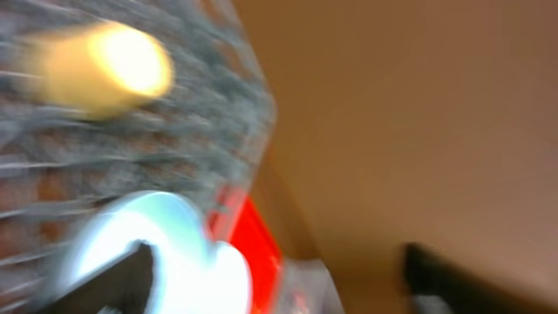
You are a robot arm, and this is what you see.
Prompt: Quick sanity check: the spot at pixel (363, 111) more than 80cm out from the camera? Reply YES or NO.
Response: NO

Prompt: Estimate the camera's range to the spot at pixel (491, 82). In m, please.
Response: Close to 0.475m.

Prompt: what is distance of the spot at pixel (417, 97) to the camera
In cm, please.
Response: 52.9cm, roughly.

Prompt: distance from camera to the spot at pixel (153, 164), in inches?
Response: Approximately 13.7in.

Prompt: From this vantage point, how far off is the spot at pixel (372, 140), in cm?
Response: The camera is 62.4cm from the spot at pixel (372, 140).

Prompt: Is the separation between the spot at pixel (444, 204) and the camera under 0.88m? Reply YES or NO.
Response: YES

